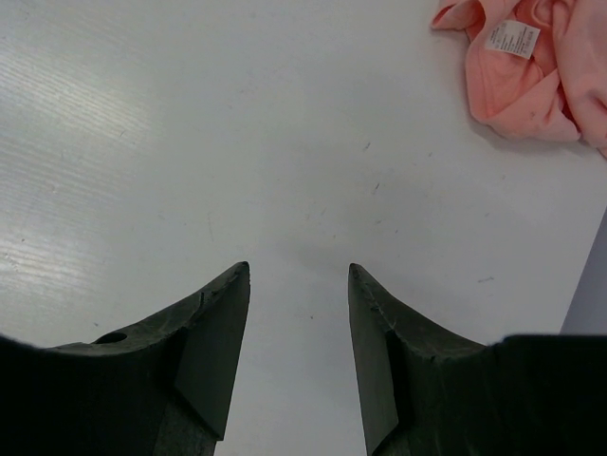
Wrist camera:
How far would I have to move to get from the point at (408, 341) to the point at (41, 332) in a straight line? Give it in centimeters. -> Approximately 28 cm
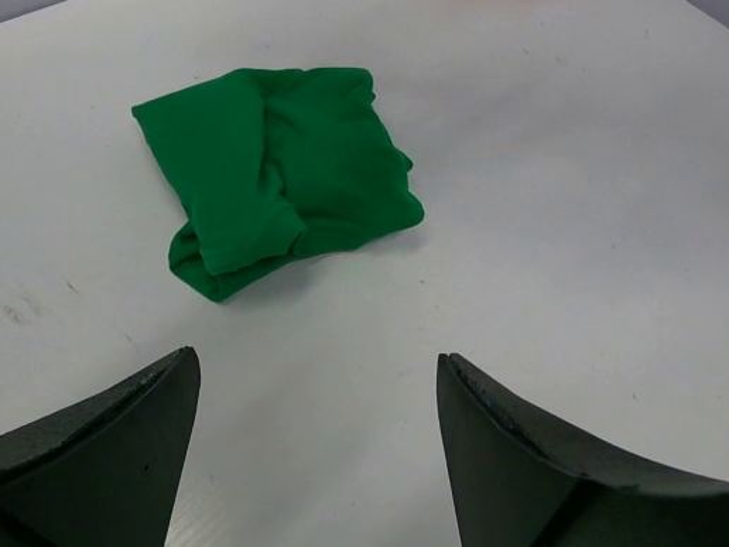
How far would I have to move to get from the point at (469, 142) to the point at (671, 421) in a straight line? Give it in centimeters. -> Approximately 29 cm
